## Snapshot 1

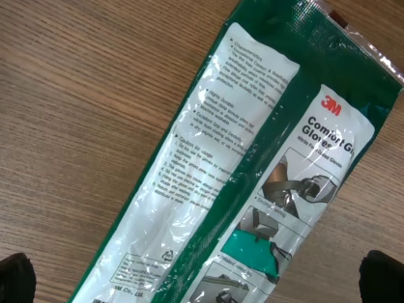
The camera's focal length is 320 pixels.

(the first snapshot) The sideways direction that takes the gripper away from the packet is left.
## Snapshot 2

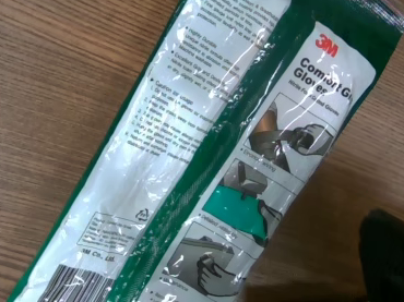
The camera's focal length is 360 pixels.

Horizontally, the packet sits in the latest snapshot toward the right.
